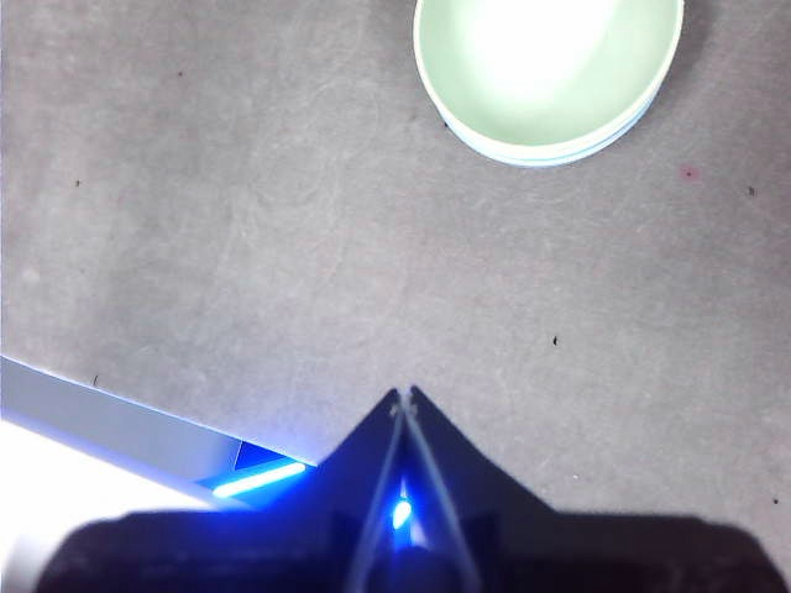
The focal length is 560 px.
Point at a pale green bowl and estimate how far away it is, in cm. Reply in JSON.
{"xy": [534, 80], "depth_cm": 37.0}
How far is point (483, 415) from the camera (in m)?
0.371
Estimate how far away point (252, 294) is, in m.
0.413
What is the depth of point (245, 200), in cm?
41.9
